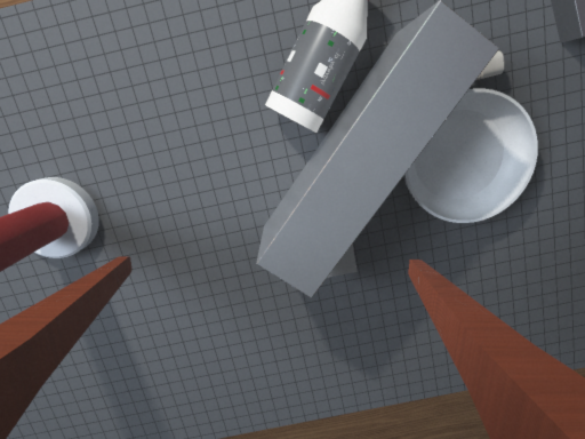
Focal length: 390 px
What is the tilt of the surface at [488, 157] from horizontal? 0 deg
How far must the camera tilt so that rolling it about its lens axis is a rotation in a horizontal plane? 15 deg
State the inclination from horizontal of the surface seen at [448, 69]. 0 deg
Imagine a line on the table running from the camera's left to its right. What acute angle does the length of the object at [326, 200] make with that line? 56 deg
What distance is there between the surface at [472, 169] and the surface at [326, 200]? 21 cm
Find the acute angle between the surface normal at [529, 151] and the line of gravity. 78 deg
